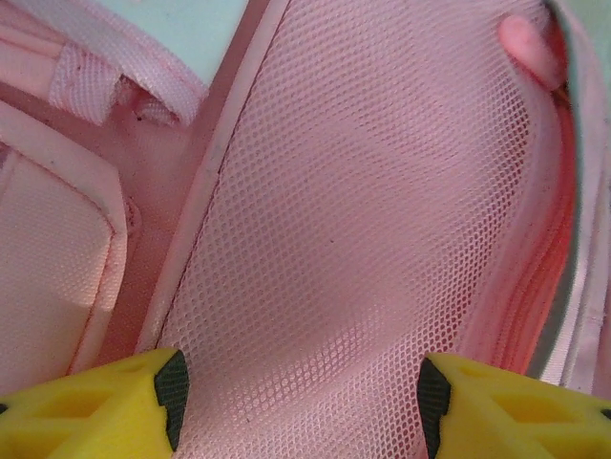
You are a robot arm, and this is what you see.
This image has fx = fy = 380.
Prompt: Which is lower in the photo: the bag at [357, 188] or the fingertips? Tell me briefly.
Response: In the photo, the fingertips appear lower than the bag at [357, 188].

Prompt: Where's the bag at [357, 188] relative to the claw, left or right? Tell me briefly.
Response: Right, as far as I can tell.

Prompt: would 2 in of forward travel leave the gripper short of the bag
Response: No.

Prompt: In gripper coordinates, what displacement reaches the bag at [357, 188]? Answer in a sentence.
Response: The gripper should go 0.6 in to the right, 1.4 in up and 1.2 in forward.

